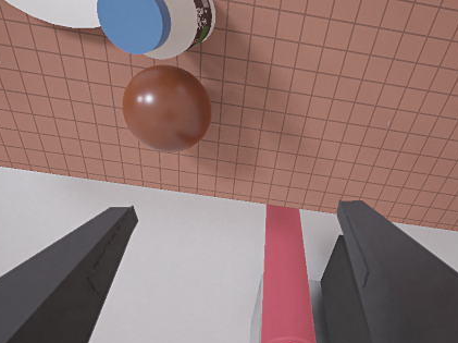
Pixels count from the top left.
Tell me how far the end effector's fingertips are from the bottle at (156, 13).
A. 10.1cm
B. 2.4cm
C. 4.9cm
A
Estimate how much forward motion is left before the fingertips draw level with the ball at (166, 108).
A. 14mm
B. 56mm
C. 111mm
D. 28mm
C
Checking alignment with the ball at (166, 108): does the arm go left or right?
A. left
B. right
A
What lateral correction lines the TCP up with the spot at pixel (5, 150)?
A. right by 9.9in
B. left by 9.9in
B
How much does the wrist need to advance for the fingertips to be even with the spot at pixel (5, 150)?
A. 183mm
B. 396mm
A
